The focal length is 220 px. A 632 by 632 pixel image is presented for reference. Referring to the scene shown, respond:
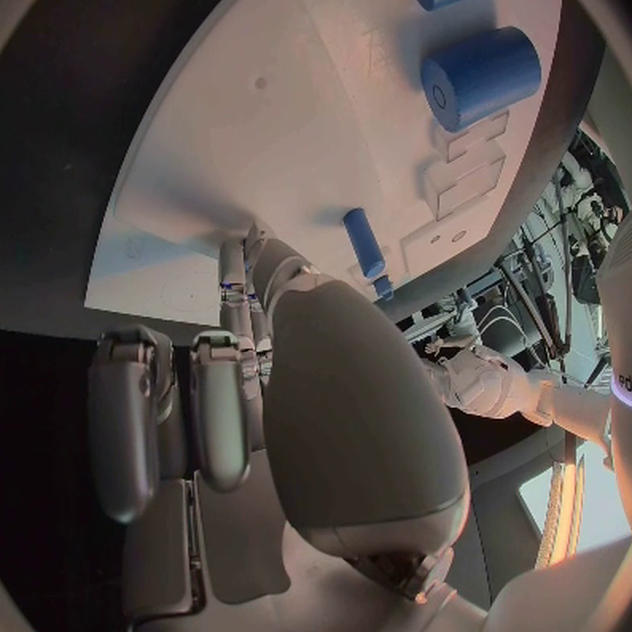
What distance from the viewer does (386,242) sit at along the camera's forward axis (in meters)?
0.21

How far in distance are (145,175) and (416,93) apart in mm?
141

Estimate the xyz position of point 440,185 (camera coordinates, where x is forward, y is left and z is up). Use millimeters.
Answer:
(135, -94, 78)

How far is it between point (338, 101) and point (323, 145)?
0.02 metres

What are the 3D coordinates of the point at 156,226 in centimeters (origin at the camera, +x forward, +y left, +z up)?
(9.6, 8.9, 4.1)

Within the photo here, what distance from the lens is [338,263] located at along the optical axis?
0.22m

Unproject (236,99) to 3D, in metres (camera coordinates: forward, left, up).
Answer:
(0.067, 0.031, 0.071)

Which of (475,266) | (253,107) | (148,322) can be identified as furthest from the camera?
(475,266)

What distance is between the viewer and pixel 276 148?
96 mm

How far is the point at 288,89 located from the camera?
72 mm

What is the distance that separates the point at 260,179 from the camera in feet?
0.35

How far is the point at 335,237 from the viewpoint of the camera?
0.592 ft

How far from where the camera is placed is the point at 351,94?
0.268 feet

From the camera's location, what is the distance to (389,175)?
0.14 meters

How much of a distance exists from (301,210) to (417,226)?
0.453 feet

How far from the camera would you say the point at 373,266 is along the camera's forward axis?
129mm

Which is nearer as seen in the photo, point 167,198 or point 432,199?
point 167,198

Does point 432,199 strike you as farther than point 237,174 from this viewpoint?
Yes

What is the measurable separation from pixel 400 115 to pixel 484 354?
37.6 cm

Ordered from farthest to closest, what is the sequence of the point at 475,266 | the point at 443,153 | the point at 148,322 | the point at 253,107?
the point at 475,266
the point at 148,322
the point at 443,153
the point at 253,107

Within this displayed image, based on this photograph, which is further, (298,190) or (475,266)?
(475,266)

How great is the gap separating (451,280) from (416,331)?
1.33 metres

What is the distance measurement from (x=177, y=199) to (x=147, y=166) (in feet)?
0.08
